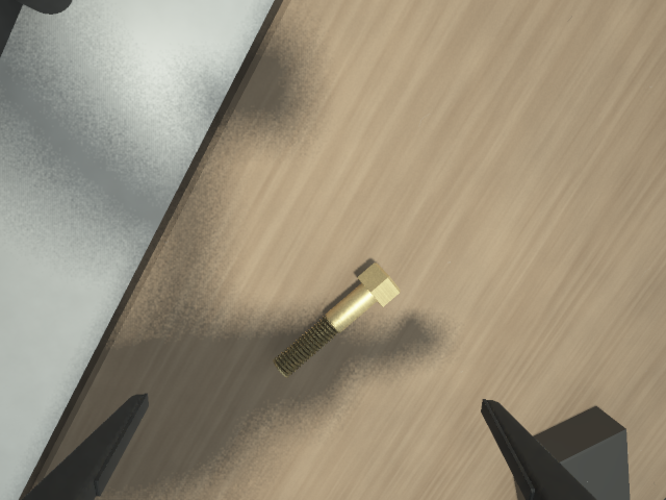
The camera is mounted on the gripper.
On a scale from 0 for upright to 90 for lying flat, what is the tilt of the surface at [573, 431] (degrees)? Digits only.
0

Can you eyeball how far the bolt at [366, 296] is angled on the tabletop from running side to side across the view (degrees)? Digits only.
37

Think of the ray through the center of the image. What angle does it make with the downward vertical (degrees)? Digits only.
26

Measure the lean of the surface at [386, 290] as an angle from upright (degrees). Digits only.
90

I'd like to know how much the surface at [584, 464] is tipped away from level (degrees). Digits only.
0

